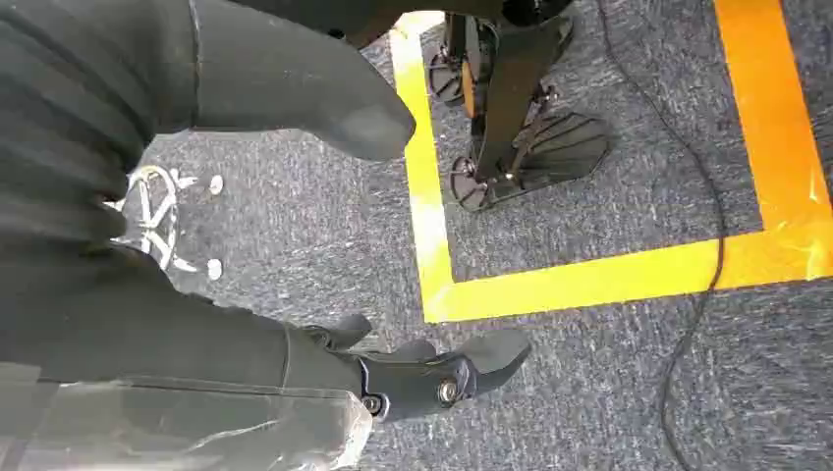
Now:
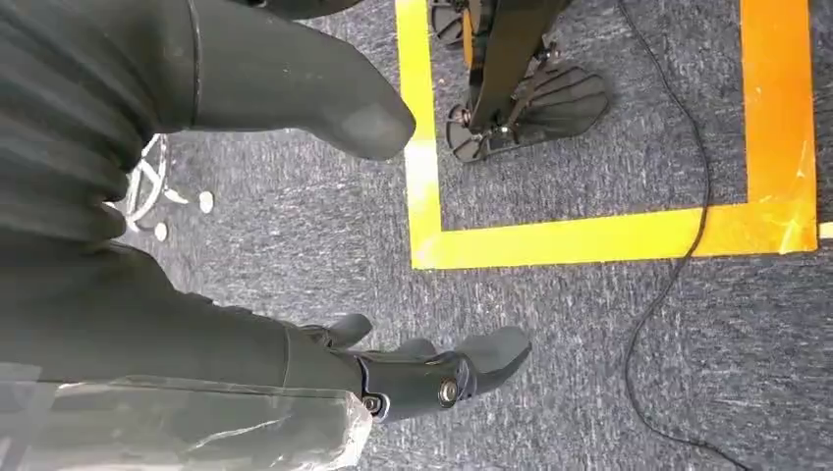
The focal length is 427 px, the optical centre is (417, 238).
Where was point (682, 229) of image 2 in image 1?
[700, 262]
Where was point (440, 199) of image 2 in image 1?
[450, 251]
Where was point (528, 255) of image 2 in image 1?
[544, 300]
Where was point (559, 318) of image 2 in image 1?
[583, 365]
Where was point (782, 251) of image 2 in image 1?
[809, 277]
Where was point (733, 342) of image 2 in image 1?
[774, 379]
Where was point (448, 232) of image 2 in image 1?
[460, 283]
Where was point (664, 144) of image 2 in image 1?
[669, 179]
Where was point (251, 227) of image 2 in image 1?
[260, 291]
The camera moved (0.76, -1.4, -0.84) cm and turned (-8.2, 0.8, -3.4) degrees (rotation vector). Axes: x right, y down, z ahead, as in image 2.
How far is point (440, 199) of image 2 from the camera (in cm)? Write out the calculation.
Same point in image 1: (450, 251)
Lens distortion: small
Without the rotation = (450, 251) rotated by (8.2, -0.8, 3.4) degrees = (445, 192)
Disparity in y = 192 - 199 = -7 px, too small to triangulate
Depth ≈ 72.6 cm
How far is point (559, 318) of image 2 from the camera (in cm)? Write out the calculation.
Same point in image 1: (583, 365)
Lens distortion: small
Without the rotation = (583, 365) rotated by (8.2, -0.8, 3.4) degrees = (565, 309)
Disparity in y = 309 - 318 = -9 px, too small to triangulate
Depth ≈ 62.3 cm
